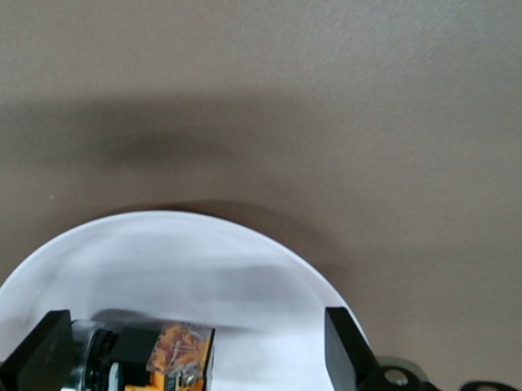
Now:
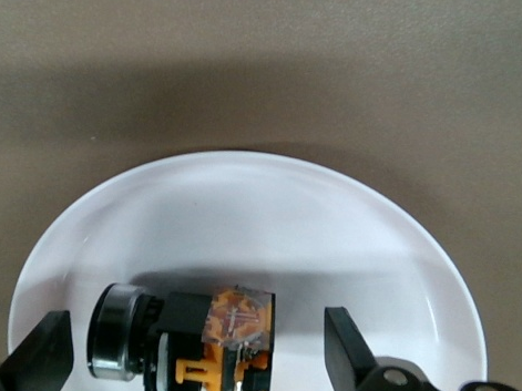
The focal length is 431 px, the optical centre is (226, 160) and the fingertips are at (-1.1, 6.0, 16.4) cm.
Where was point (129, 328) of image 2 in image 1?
[86, 359]
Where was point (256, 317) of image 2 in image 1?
[196, 349]
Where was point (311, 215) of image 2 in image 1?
[243, 267]
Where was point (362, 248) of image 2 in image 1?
[285, 296]
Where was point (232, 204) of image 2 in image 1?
[176, 252]
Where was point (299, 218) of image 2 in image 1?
[232, 268]
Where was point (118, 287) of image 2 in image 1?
[78, 323]
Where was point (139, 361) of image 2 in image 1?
[93, 388]
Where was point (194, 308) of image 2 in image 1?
[144, 341]
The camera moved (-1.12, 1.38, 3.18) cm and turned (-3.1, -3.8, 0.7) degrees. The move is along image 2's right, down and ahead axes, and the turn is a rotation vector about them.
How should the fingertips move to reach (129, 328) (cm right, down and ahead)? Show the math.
Same point in image 1: (86, 359)
Lens distortion: small
Corrected for the turn = (86, 359) rotated by (3.1, 3.8, -0.7) degrees = (122, 329)
Disparity in x = 122 - 129 = -7 px, too small to triangulate
Estimated depth: about 15.2 cm
Right of the camera = (x - centre x) * depth / focal length = (129 - 226) * 15.2 / 431 = -3.4 cm
Down from the camera = (y - centre y) * depth / focal length = (328 - 160) * 15.2 / 431 = 5.9 cm
Offset = (right, down, depth) - fingertips = (-3.4, 5.9, 15.2) - (-1.1, 6.0, 16.4) = (-2.3, -0.1, -1.2) cm
Would closing now pinch that exact spot? maybe
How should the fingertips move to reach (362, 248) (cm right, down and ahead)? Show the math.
Same point in image 1: (285, 296)
Lens distortion: small
Corrected for the turn = (285, 296) rotated by (3.1, 3.8, -0.7) degrees = (315, 271)
Disparity in x = 315 - 362 = -47 px
Pixels from centre = 315 - 226 = 89 px
Depth = (focal length * move right - pixels from centre * move ahead) / disparity = (431 * (-1.12) - 89 * 3.18) / (-47) = (-482.72 - 283.02) / (-47) = -765.74 / (-47) = 16.3 cm
Right of the camera = (x - centre x) * depth / focal length = (362 - 226) * 16.3 / 431 = 5.1 cm
Down from the camera = (y - centre y) * depth / focal length = (248 - 160) * 16.3 / 431 = 3.3 cm
Offset = (right, down, depth) - fingertips = (5.1, 3.3, 16.3) - (-1.1, 6.0, 16.4) = (6.2, -2.7, -0.1) cm
Would closing now pinch that exact spot? no
